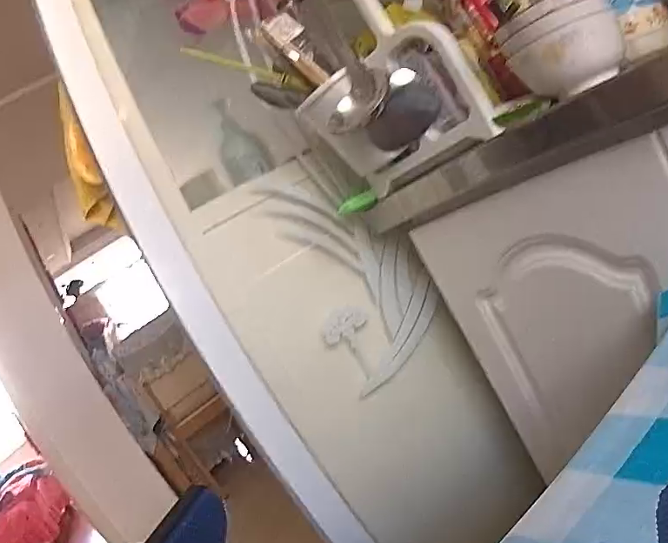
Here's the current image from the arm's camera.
1. What distance is the utensil rack @ (383, 67) from the camera at (inches)? Return JSON.
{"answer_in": 24.2}
2. How far back from the lens is the spot at (68, 217) (inches)? Return JSON.
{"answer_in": 159.8}
3. Which is farther from the spot the photo was taken from, the spot at (358, 365) or the spot at (513, 338)? Return JSON.
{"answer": "spot at (358, 365)"}
4. From where this photo was taken, how far away is the spot at (10, 234) (inches)? Return JSON.
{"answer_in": 87.5}
